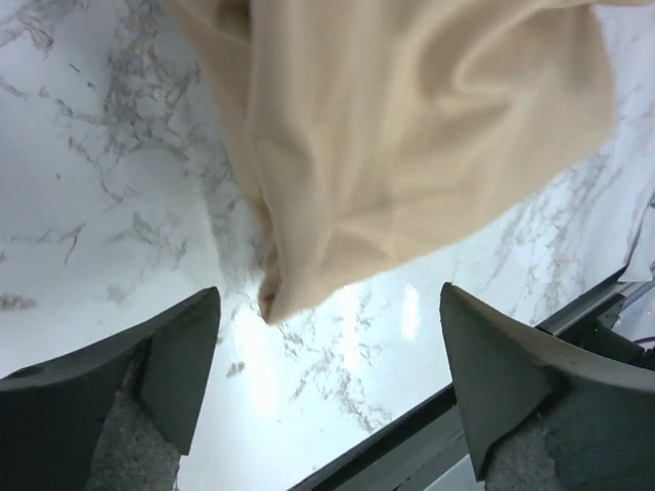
I'd like the distance from the camera to pixel (127,428). Give it in inches. Return JSON.
=> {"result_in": 3.3}
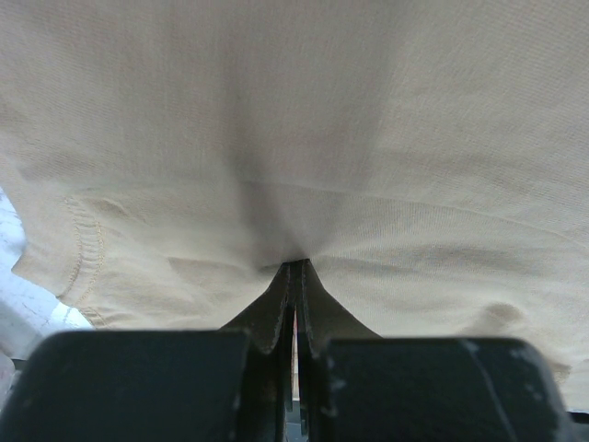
I'd like the distance from the camera to pixel (170,54). Give it in inches. Return JSON.
=> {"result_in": 3.4}
